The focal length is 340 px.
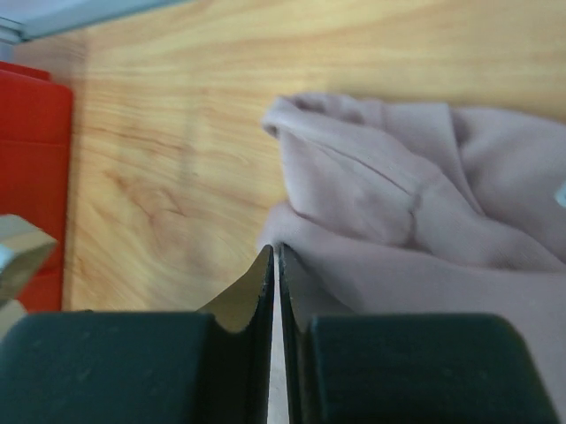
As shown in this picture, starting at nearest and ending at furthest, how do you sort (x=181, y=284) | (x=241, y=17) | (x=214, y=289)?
(x=241, y=17)
(x=214, y=289)
(x=181, y=284)

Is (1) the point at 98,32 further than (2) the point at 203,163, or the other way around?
(1) the point at 98,32

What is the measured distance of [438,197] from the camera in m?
0.118

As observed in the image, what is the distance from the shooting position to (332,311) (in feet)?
0.269

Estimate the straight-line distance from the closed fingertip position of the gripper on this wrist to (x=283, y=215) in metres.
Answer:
0.021

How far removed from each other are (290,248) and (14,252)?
11.1 cm

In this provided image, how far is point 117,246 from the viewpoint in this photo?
0.301 metres

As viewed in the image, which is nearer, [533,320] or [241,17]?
[533,320]

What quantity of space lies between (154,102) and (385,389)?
26.1 centimetres

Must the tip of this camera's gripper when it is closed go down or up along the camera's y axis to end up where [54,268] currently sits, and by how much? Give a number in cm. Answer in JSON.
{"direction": "down", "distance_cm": 4.6}

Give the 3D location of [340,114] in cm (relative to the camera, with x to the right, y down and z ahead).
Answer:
(2.6, -4.1, 14.5)

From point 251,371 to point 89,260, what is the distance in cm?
33.9

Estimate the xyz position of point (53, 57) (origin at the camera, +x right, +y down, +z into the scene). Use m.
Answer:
(-0.260, -0.176, 0.390)

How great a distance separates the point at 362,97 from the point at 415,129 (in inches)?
1.16

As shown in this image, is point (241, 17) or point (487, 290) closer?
point (487, 290)

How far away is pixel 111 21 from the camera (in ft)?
0.955

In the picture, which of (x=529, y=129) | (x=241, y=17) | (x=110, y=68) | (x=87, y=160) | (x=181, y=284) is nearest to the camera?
(x=529, y=129)

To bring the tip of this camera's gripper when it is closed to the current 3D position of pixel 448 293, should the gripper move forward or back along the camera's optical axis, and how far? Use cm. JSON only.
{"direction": "back", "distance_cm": 3.0}

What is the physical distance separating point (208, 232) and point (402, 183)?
13.0 centimetres

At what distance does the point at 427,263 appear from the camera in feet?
0.401

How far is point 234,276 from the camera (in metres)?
0.201

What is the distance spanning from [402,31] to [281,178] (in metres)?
0.083

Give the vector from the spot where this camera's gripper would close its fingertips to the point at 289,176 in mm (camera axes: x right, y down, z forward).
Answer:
(6, -36, 9)

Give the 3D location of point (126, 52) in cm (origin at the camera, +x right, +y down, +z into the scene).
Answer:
(-12.4, -12.8, 27.5)

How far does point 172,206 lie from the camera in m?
0.241

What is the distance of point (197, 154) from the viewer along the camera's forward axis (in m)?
0.219

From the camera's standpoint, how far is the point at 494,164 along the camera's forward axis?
11.0 centimetres
